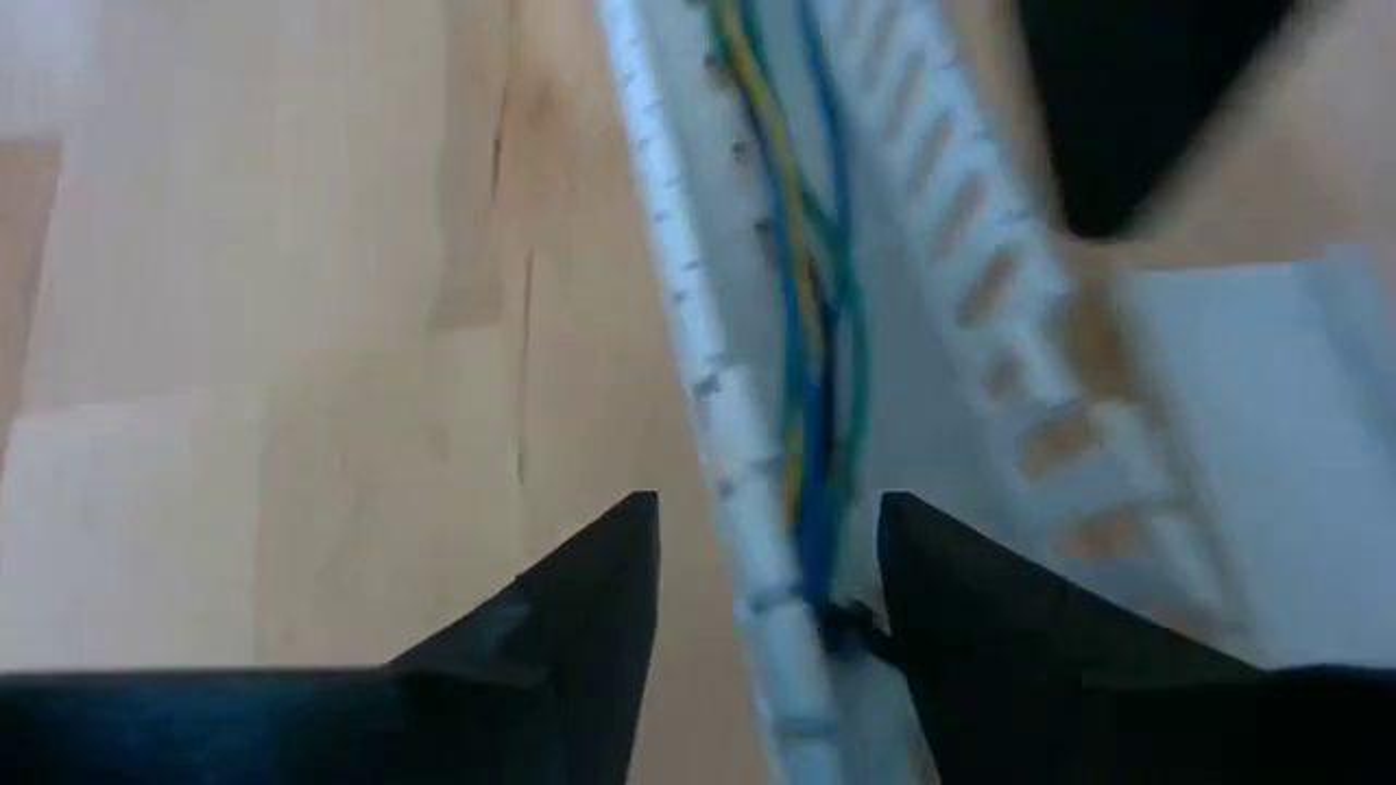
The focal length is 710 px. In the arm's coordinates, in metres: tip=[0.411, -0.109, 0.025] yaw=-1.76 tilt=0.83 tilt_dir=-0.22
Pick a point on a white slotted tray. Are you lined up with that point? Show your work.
White slotted tray: pixel (947, 437)
Where the gripper would land if lowered vertically: (758, 554)
Gap right in the image ≈ 0.037 m
Gap up in the image ≈ 0.023 m
Image right, in the arm's axes = (cos(yaw), sin(yaw)) = (cos(-1.76), sin(-1.76)) = (-0.188, -0.982)
Image up, in the arm's axes = (-sin(yaw), cos(yaw)) = (0.982, -0.188)
Move = gap right × image right + gap up × image up = 0.037 × (-0.188, -0.982) + 0.023 × (0.982, -0.188) = (0.016, -0.041) m
Goal = tip + move = (0.411, -0.109) + (0.016, -0.041) = (0.427, -0.150) m
Length of the move = √(0.016² + (-0.041)²) = 0.044 m
Lined up (within 0.02 m)? 0.044 ≥ 0.02, so no
